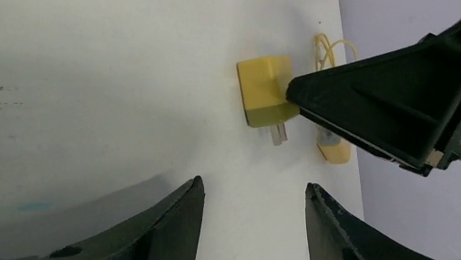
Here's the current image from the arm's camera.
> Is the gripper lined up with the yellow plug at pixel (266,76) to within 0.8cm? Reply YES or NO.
NO
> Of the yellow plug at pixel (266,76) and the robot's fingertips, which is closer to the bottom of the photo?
the robot's fingertips
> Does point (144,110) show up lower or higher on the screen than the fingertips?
higher
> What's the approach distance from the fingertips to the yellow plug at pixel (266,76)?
about 9.8cm
